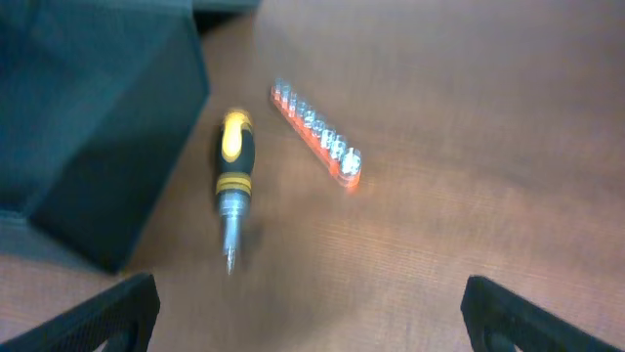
Q: The gripper needs to line up with the yellow-black screwdriver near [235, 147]; what side-to-side move does that take, in centimetres?
A: With respect to the gripper tips, the lateral displacement of the yellow-black screwdriver is 5.4 centimeters left.
Q: Measured only along the gripper's pointing direction, how far away from the fingertips is the yellow-black screwdriver, in centimetres?
A: Along the tool axis, the yellow-black screwdriver sits beyond the tool tip by 14.3 centimeters.
